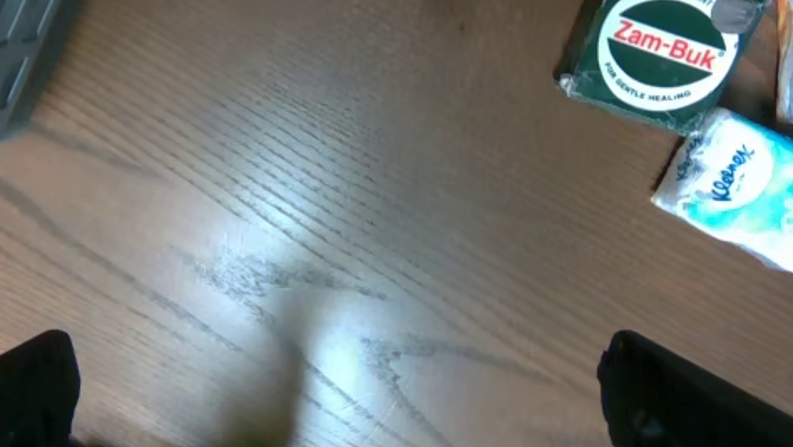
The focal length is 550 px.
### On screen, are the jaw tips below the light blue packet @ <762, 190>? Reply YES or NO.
YES

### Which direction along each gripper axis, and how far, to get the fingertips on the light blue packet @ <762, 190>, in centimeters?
Right by 18.6 centimeters, down by 3.7 centimeters, forward by 13.5 centimeters

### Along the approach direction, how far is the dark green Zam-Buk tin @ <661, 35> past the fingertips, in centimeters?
15.9 centimeters

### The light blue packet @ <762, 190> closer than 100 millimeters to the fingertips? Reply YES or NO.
NO

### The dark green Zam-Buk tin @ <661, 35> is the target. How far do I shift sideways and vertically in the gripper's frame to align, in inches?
Right by 5.5 inches, up by 0.9 inches

